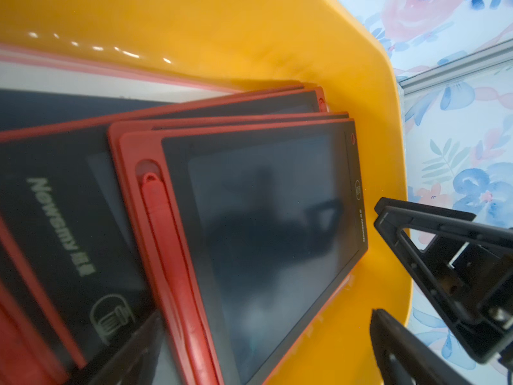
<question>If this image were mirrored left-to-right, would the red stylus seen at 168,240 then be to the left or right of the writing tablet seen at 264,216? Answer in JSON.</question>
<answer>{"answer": "right"}</answer>
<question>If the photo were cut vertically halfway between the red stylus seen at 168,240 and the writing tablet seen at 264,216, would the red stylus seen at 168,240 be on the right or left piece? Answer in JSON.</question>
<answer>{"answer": "left"}</answer>
